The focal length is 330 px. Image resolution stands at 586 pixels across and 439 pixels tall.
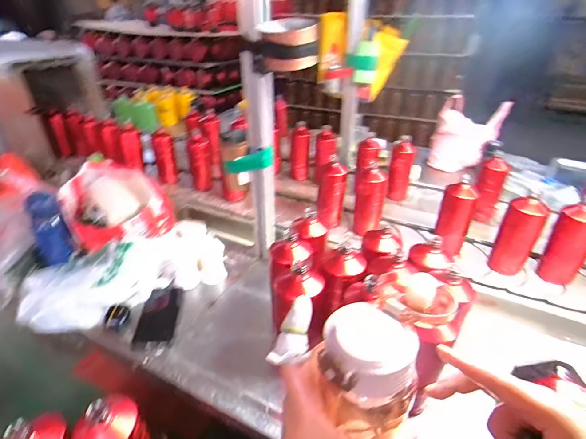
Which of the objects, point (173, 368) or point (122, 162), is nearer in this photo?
point (173, 368)

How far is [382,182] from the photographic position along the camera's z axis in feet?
2.913

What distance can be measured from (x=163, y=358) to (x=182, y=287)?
0.188 meters

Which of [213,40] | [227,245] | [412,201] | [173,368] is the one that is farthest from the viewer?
[213,40]

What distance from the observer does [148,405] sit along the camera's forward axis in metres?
1.066

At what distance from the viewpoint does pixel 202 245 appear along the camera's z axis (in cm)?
80.6

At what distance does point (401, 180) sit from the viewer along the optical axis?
44.13 inches

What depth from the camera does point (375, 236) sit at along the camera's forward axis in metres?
0.678

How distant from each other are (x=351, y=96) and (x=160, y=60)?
1688 mm

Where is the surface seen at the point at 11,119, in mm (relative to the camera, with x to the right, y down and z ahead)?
(-1005, -359, 1180)

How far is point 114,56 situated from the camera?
230.6 cm

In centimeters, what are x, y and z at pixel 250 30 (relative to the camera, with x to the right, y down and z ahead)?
(-7.8, -34.6, 60.6)

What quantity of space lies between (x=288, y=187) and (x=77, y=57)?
102.3 cm

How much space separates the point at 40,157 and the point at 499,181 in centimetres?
164.6

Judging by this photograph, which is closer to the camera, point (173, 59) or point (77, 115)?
point (77, 115)

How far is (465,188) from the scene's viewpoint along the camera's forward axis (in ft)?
2.615

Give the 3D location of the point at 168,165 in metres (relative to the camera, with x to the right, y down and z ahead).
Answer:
(-0.457, -0.199, 1.211)

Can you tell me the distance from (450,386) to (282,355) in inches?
6.38

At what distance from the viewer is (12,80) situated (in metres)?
1.155

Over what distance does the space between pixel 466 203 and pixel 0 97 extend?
151.5 centimetres

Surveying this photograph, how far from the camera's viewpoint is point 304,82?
2.321 meters

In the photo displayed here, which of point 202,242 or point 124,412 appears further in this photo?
point 202,242

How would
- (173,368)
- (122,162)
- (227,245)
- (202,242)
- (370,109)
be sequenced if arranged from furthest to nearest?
(370,109), (122,162), (227,245), (202,242), (173,368)
